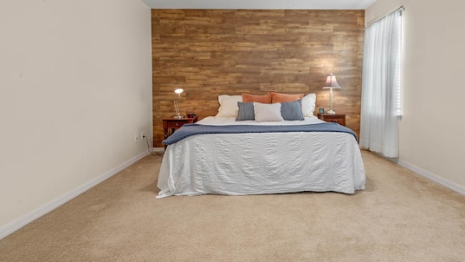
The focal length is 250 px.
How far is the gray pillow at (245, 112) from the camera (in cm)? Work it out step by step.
Edge pixels: (245, 101), (245, 120)
Real size ≈ 28.0 cm
Size in the image = 120 - 101 = 19 px
Depth = focal length · real size / size in the image = 250 · 28.0 / 19 = 368.4 cm
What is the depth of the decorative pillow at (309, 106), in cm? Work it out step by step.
Edge pixels: (308, 93), (308, 117)
Real size ≈ 38.9 cm
Size in the image = 117 - 93 = 24 px
Depth = focal length · real size / size in the image = 250 · 38.9 / 24 = 405.2 cm
